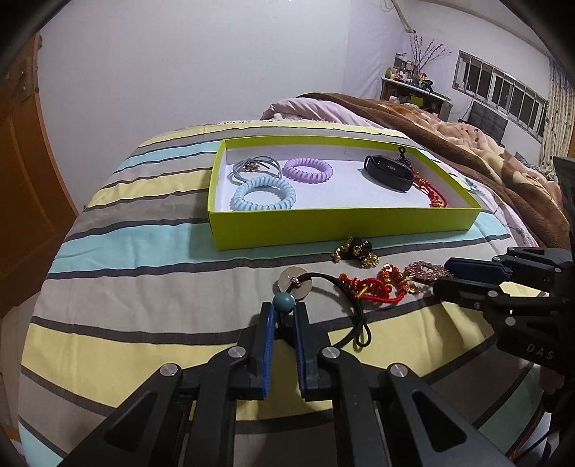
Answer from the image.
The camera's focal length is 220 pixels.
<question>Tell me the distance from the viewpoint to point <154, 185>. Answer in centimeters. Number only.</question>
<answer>22.5</answer>
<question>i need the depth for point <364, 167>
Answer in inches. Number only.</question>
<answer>10.5</answer>
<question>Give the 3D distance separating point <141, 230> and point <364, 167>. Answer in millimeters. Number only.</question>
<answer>262</answer>
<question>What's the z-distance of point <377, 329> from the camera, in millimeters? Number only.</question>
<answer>119</answer>
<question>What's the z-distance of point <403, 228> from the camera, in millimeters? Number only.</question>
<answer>174</answer>
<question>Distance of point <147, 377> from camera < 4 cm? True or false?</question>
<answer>false</answer>
